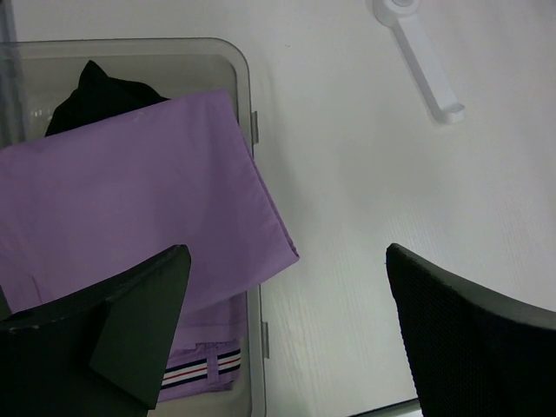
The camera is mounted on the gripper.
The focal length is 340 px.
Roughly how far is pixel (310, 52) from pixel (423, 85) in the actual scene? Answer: approx 6.3 inches
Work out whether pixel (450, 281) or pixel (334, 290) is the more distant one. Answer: I'd go with pixel (334, 290).
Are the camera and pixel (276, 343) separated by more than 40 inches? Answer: no
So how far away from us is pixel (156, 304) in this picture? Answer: Approximately 4.5 inches.
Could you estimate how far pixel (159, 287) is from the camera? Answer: Roughly 4.6 inches.
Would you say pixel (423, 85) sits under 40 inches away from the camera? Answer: yes
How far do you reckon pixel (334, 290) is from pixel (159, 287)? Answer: ~13.2 inches
